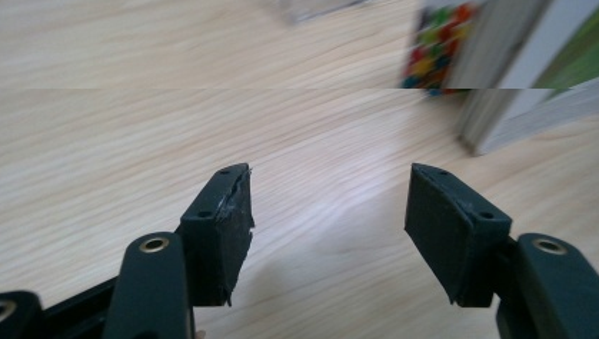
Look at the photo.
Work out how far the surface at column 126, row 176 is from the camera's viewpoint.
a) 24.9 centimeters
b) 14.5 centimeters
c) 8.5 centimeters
b)
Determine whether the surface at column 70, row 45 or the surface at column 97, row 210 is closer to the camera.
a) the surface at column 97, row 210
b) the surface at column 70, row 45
a)
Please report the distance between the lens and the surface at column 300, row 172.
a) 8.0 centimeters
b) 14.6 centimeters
b)
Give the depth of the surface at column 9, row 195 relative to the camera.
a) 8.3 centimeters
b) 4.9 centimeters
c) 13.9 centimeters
c)
